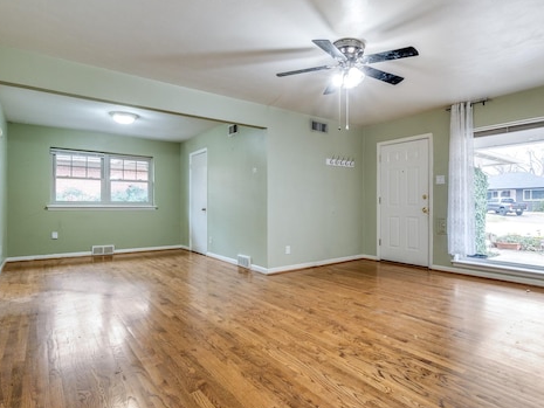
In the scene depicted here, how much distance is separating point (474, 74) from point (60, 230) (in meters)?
7.37

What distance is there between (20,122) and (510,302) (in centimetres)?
812

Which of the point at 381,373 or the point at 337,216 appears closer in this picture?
the point at 381,373

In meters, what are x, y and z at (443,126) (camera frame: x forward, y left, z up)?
(4.72, -2.70, 1.21)

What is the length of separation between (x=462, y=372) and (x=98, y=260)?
245 inches

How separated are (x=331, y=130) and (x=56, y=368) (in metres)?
4.81

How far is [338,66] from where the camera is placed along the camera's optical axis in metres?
2.86

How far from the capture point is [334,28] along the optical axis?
258 cm

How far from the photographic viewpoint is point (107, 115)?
18.3ft

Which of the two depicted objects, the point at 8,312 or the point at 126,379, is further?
the point at 8,312

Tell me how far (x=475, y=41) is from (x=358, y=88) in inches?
58.0

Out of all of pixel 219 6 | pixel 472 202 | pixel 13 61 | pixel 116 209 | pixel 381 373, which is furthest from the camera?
pixel 116 209

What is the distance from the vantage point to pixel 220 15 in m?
2.49

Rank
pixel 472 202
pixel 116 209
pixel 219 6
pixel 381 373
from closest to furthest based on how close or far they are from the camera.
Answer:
pixel 381 373
pixel 219 6
pixel 472 202
pixel 116 209

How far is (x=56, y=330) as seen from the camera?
2857mm

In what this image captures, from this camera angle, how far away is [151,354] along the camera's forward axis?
2.32 metres

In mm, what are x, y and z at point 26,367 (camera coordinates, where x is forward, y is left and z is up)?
(2218, 1576, -1064)

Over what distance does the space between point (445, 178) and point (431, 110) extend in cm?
112

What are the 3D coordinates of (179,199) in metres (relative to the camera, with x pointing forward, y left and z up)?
(7.87, 2.17, 0.11)

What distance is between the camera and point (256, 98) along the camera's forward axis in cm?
445

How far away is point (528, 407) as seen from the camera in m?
1.53

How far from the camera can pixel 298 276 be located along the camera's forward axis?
182 inches

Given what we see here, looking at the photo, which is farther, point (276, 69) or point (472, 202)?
point (472, 202)
